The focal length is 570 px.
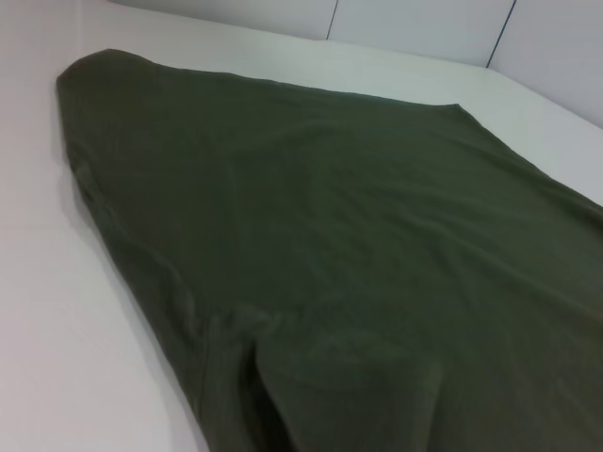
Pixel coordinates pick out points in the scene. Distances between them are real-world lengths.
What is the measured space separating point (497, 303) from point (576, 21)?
82.9cm

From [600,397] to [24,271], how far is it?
321mm

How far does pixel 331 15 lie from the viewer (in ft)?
3.14

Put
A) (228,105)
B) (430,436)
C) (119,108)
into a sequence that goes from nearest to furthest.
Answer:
1. (430,436)
2. (119,108)
3. (228,105)

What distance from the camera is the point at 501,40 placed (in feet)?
3.75

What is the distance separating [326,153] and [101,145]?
0.670 feet

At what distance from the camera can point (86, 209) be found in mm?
358

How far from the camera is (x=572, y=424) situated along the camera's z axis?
0.30 m

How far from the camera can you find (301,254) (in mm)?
372

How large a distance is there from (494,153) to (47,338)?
1.801 ft

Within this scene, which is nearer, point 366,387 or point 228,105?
point 366,387

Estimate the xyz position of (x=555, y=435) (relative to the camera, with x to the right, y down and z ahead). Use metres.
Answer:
(0.130, 0.103, 0.290)

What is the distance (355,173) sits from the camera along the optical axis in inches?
20.26

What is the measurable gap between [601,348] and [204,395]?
0.868 ft

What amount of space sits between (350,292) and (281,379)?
0.10 m

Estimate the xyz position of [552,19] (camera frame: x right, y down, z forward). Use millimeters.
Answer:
(464, -381, 1048)

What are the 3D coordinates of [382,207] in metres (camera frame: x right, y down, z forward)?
(0.071, -0.018, 0.470)

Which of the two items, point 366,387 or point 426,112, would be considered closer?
point 366,387

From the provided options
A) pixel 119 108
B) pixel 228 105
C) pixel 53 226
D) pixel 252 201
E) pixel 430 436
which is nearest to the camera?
pixel 430 436

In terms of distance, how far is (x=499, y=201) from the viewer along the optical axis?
55.0 cm

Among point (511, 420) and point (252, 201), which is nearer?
point (511, 420)

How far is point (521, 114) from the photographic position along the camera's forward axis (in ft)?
2.95

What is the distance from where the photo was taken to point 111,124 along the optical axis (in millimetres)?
461
